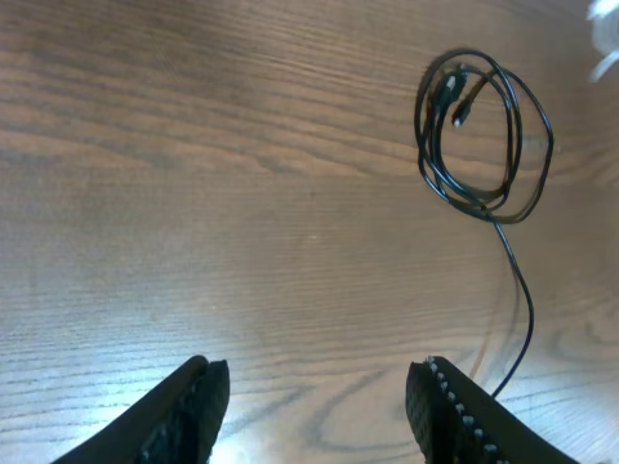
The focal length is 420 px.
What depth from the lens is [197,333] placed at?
31.5cm

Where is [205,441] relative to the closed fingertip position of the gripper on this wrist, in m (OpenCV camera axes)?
(-0.023, 0.010, -0.007)

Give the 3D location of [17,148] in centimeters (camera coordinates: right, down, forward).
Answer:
(-18.2, -5.2, 26.3)

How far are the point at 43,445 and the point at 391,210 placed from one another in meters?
0.319

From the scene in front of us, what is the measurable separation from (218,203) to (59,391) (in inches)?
6.45

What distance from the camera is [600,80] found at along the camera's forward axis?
54.0cm

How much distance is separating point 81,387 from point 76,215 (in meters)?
0.115

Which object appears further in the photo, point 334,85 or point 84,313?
point 334,85

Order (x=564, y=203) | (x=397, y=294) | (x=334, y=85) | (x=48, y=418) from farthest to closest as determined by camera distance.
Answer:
(x=564, y=203), (x=397, y=294), (x=334, y=85), (x=48, y=418)

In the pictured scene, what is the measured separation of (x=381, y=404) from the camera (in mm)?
391

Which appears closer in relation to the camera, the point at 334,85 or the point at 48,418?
the point at 48,418

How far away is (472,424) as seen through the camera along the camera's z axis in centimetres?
6.4

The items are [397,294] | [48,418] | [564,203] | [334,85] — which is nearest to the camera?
[48,418]

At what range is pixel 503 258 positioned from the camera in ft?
1.516

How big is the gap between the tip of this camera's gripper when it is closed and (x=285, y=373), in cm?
26.6

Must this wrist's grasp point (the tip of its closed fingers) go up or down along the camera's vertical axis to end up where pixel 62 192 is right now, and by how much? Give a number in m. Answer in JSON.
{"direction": "up", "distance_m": 0.059}

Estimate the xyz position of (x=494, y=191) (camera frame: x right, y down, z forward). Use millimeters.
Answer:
(203, -45, 454)

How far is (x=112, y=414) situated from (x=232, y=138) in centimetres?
21.5

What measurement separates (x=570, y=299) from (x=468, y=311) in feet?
0.592

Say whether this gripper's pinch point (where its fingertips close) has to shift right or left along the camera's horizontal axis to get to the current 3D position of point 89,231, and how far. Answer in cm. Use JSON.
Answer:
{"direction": "left", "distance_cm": 14.8}

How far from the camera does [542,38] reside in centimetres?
48.7

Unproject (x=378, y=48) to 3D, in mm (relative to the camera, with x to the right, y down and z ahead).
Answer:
(64, -169, 383)

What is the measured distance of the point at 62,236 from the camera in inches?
10.83

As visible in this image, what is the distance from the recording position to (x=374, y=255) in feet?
1.261

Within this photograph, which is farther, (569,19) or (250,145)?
(569,19)

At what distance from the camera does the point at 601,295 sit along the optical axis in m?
0.550

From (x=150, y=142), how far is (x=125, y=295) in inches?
4.28
